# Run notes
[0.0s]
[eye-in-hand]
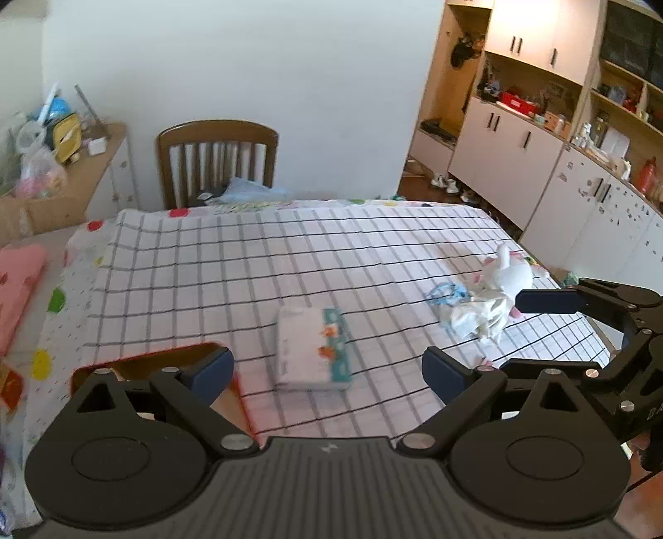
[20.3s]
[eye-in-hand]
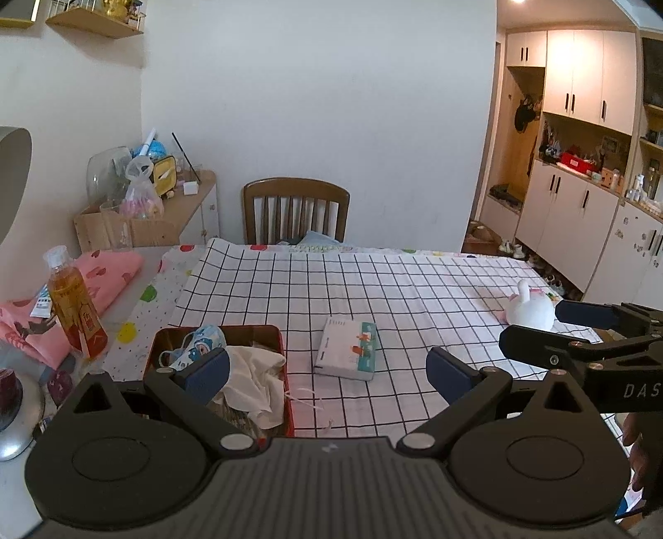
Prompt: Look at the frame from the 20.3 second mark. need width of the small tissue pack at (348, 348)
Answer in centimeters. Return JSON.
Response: {"result_cm": 8.5}

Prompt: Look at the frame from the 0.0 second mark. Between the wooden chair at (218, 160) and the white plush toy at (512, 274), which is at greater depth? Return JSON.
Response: {"result": "wooden chair"}

